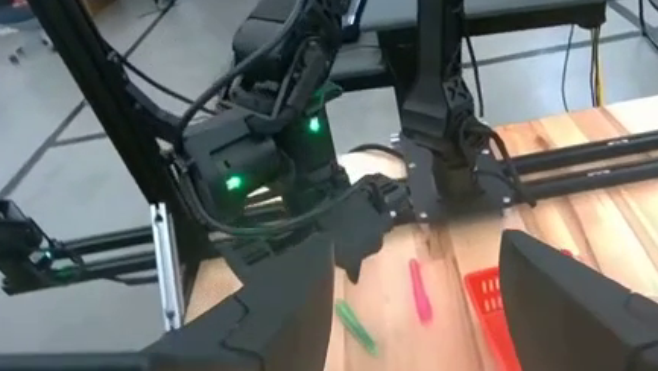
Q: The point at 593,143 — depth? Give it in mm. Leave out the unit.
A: 652
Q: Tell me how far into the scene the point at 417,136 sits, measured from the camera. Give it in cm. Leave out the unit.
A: 58.2
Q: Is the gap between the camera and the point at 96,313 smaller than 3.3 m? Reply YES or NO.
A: YES
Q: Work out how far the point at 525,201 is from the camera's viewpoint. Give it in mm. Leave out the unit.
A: 622
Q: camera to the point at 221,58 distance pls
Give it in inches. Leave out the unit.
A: 140.2
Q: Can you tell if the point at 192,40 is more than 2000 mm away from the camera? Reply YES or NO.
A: YES
